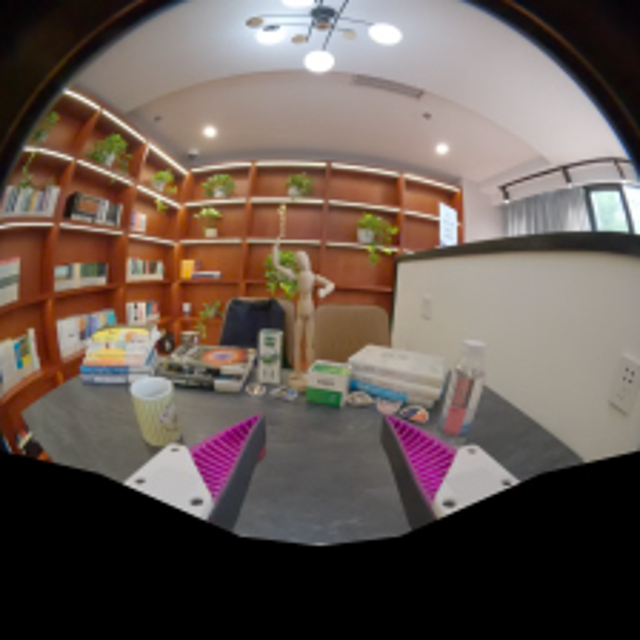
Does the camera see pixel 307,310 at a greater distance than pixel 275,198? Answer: No
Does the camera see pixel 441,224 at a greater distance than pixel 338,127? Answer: No
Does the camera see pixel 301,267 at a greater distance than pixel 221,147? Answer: No
